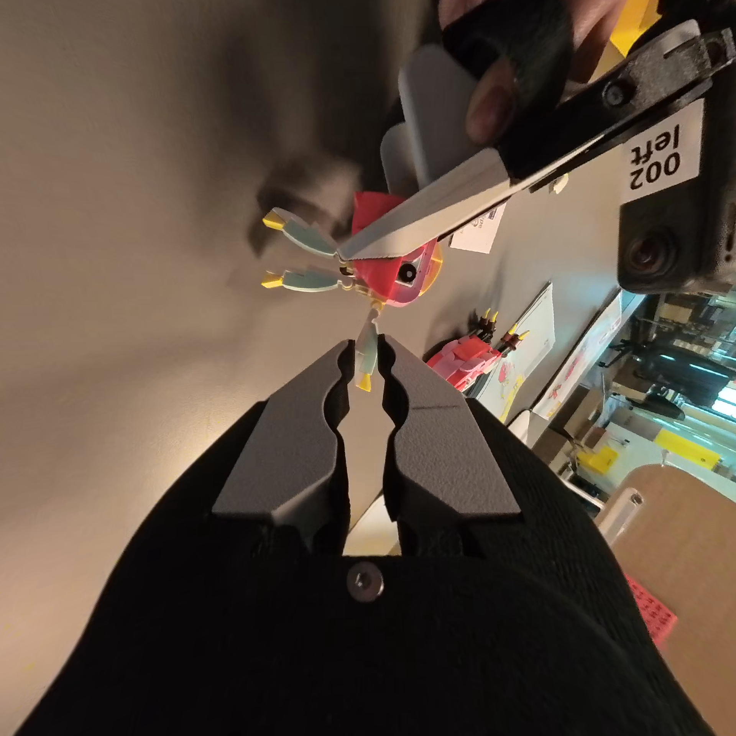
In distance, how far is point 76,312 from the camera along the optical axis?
4.57 inches

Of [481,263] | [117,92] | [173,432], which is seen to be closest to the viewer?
[117,92]

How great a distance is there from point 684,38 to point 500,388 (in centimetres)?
29.6

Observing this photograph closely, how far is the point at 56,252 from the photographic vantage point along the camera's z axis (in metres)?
0.106

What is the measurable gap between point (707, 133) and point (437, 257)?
0.388 ft

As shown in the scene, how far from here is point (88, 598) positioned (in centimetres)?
17.3

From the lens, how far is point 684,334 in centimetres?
351.0

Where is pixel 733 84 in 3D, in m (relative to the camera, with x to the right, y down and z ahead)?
(0.142, -0.110, 0.120)

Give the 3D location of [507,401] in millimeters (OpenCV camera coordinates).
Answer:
(181, 43, 401)

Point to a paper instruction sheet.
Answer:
(533,338)

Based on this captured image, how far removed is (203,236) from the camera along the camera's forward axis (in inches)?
5.10

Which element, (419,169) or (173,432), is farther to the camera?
(173,432)

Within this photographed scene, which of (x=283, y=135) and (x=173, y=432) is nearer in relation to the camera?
(x=283, y=135)

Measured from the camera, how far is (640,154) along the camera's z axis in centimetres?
15.4

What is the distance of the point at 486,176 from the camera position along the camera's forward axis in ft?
0.347

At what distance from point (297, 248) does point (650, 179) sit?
0.583ft

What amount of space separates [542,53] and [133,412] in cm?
20.8

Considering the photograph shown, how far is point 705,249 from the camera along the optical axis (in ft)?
0.444
